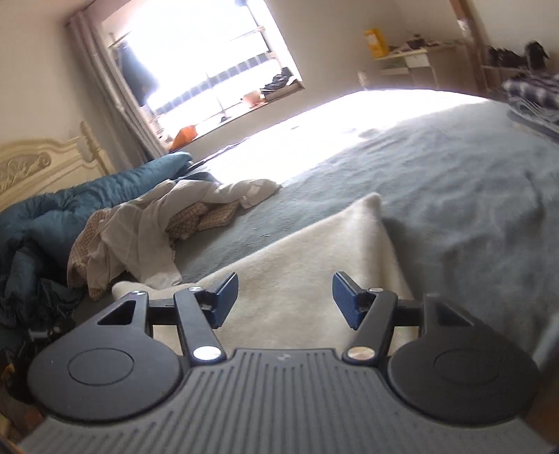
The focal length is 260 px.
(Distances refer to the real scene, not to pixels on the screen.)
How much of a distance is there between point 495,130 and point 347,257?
19.67 inches

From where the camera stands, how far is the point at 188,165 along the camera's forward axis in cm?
162.0

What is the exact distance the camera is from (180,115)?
2819mm

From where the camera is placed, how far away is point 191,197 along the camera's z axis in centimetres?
67.4

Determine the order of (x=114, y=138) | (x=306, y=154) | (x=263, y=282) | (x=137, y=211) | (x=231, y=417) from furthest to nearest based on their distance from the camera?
(x=114, y=138), (x=306, y=154), (x=137, y=211), (x=263, y=282), (x=231, y=417)

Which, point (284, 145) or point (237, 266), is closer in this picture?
point (237, 266)

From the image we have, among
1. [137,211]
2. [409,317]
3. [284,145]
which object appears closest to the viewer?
[409,317]

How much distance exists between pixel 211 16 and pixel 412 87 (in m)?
2.307

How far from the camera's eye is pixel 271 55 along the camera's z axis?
260.7 centimetres

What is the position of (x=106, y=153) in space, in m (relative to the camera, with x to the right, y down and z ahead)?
(-1.550, -0.547, 1.861)

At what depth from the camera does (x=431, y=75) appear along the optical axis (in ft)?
4.514

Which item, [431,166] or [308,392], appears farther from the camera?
[431,166]

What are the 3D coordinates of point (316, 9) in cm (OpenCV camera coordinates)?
(29.8, -184.4, 178.1)

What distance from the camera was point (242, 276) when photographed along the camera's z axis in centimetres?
35.3

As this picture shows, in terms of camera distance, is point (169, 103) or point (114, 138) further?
point (169, 103)

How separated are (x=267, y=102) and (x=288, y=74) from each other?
18.44 inches

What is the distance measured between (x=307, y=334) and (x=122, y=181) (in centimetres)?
128.6

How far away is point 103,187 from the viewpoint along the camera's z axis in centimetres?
104.7

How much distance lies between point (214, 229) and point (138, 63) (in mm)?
2545

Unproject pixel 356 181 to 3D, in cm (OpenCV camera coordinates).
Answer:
(14.8, -6.8, 50.8)

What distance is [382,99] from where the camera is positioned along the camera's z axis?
1106 mm

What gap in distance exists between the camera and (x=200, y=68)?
258.8 centimetres

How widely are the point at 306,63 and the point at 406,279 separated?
7.466 feet
